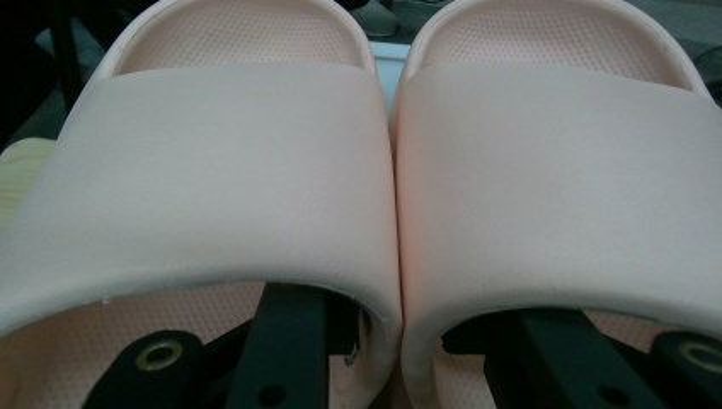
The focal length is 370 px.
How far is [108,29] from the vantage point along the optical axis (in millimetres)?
1127

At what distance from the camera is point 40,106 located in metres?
0.99

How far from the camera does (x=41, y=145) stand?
14.84 inches

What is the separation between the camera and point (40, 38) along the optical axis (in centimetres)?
96.7

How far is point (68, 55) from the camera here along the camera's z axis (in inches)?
39.56

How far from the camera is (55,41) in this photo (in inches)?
38.65

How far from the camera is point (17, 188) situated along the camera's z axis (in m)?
0.36

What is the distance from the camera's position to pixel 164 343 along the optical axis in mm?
59

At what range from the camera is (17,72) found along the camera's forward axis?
3.060ft
